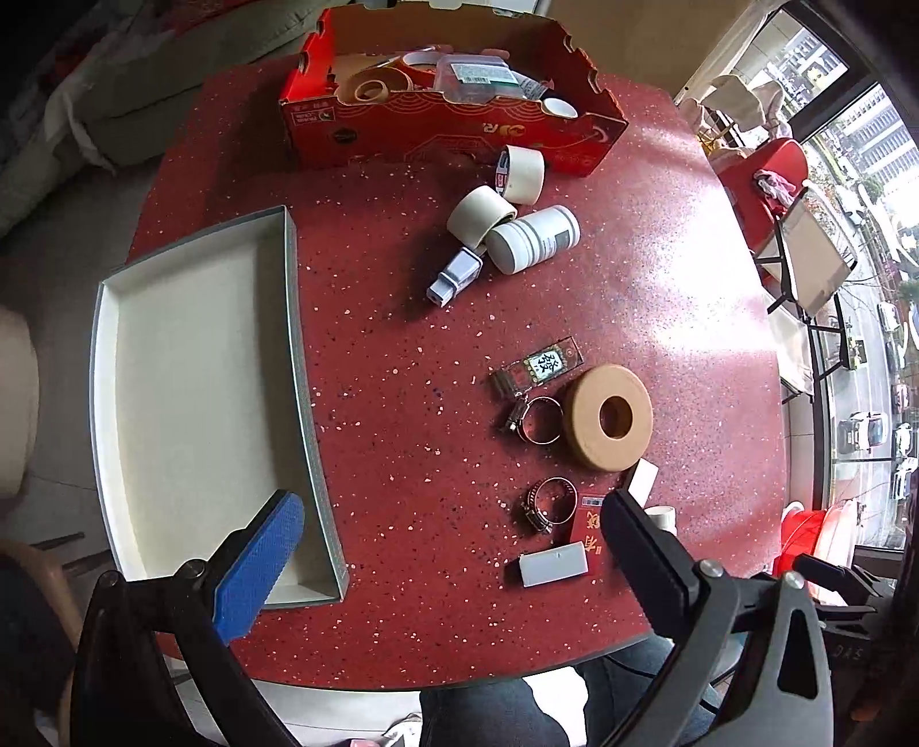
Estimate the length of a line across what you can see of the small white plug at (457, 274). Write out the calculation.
Real size ~ 3.8 cm
Endpoints: (433, 303), (475, 255)
Size in the image = sqrt((475 - 433)**2 + (303 - 255)**2) = 64 px
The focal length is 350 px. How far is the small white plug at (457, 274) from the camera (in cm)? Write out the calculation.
Depth = focal length * real size / size in the image = 350 * 3.8 / 64 = 20.8 cm
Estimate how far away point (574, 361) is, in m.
0.219
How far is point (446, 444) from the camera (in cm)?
20.6
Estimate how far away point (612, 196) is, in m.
0.241
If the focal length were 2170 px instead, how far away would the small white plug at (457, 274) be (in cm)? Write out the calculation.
Depth = focal length * real size / size in the image = 2170 * 3.8 / 64 = 128.8 cm
